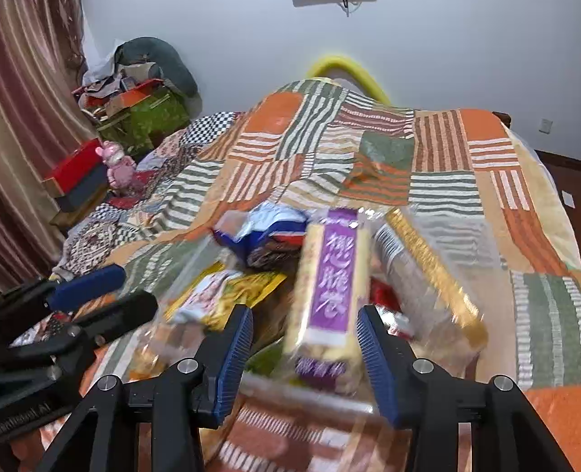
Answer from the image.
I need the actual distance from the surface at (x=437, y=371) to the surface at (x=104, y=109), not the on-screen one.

1888 millimeters

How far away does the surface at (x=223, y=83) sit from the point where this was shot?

1498 millimeters

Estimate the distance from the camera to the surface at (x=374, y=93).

1320 millimeters

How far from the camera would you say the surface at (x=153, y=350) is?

182 millimeters

